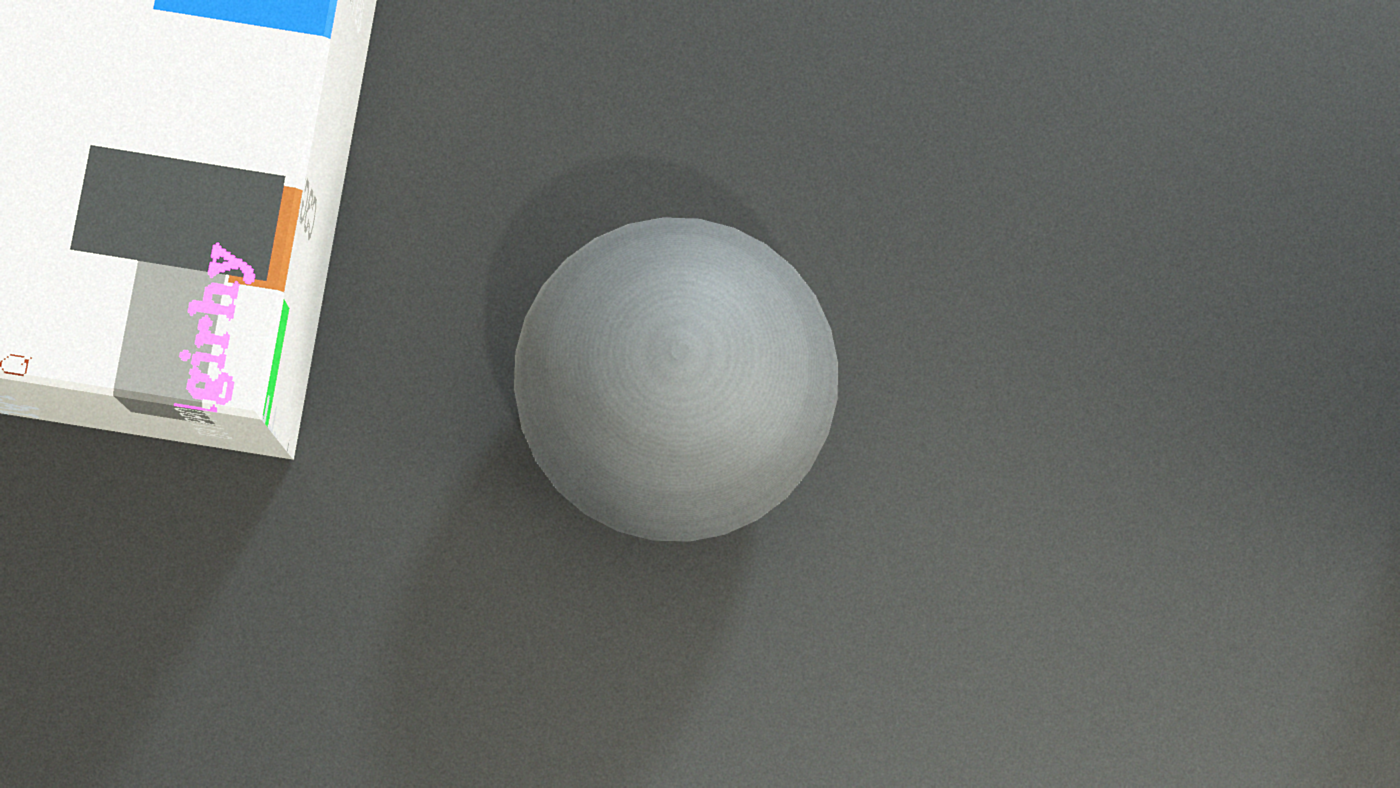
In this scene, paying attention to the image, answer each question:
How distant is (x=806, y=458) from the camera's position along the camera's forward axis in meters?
0.339

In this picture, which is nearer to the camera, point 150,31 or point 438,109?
point 150,31

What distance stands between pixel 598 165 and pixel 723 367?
0.054 m

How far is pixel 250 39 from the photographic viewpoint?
33.4 cm

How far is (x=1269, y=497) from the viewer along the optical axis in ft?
1.203

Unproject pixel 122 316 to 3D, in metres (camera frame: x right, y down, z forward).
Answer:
(-0.067, -0.009, 0.329)

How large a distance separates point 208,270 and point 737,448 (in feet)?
0.214

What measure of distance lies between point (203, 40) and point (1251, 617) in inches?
5.95

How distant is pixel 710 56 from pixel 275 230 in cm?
7.1

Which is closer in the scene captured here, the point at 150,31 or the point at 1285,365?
the point at 150,31

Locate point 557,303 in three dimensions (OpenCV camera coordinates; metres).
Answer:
(-0.017, -0.011, 0.335)

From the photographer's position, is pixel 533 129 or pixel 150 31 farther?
pixel 533 129

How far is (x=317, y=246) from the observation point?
35.3 centimetres

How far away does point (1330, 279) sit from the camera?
372 mm

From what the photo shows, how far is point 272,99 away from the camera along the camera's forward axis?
33.3 cm

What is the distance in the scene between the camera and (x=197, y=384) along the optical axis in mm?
328

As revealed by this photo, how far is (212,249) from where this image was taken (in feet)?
1.084

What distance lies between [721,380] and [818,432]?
18 millimetres

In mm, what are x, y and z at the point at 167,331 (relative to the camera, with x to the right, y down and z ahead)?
(-62, -7, 329)

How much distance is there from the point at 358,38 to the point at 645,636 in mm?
85

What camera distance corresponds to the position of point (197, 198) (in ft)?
1.086
